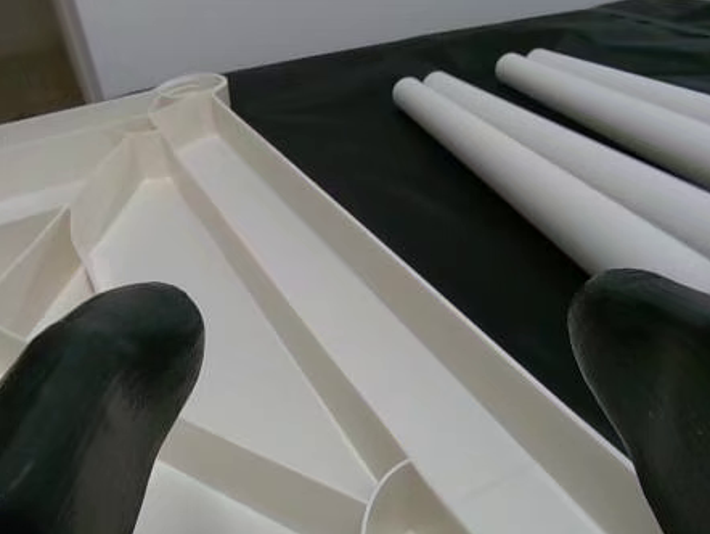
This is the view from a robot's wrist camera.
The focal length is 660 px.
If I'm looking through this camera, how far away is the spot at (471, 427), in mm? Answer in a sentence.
The distance from the camera to the spot at (471, 427) is 215 mm.

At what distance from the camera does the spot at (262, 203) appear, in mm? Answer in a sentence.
The range from the camera to the spot at (262, 203) is 366 mm.

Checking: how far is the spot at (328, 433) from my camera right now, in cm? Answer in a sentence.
From the viewpoint of this photo, the spot at (328, 433) is 22.6 cm away.

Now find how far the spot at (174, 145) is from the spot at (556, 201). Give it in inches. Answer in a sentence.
Taking depth into account, the spot at (556, 201) and the spot at (174, 145) are 10.2 in apart.

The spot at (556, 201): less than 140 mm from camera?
No

